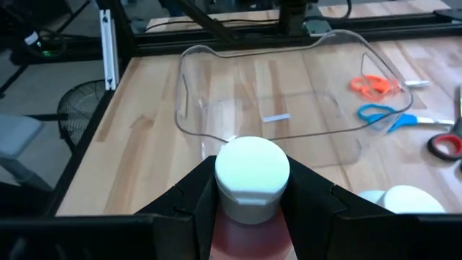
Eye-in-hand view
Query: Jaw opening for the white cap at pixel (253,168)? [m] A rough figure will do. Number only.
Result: 0.03
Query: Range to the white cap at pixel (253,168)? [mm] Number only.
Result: 90
